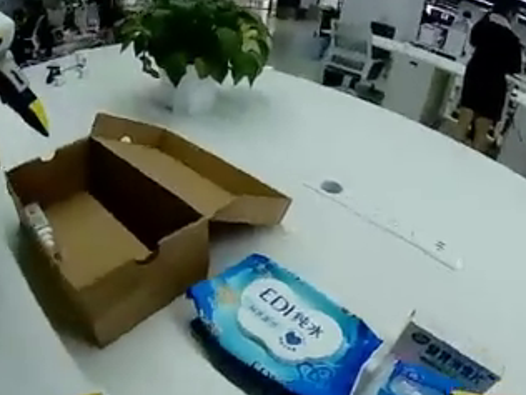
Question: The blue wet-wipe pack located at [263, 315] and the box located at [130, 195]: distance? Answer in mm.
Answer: ~255 mm.

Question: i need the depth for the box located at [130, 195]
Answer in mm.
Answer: ~445 mm.

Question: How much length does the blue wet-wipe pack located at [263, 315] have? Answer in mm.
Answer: ~174 mm.

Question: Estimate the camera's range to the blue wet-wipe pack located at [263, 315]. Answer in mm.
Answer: ~331 mm.

